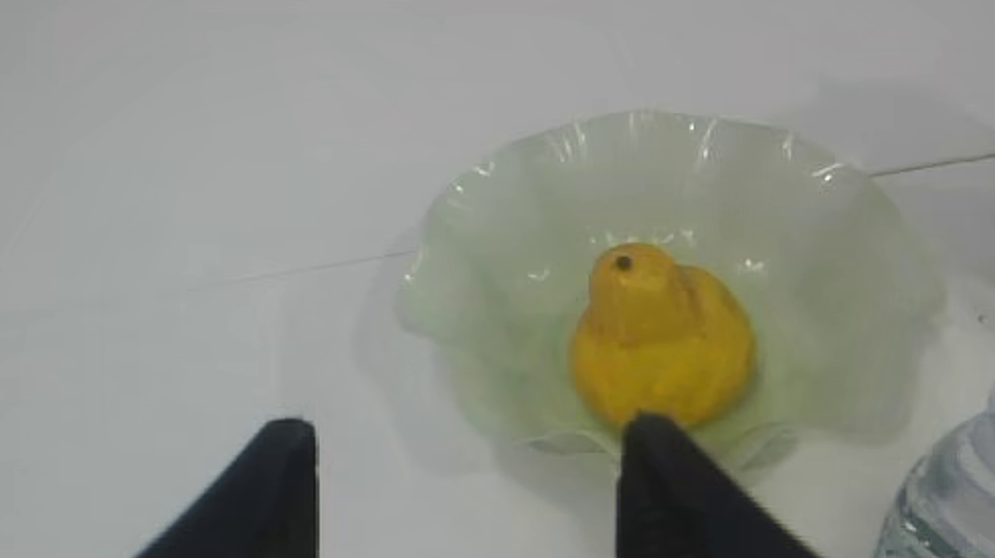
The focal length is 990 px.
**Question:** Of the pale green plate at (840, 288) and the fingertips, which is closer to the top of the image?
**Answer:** the pale green plate at (840, 288)

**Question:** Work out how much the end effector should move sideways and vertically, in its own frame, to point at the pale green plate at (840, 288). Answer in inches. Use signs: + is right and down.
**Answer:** [6.6, 4.3]

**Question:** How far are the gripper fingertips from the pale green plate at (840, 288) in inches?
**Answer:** 14.2

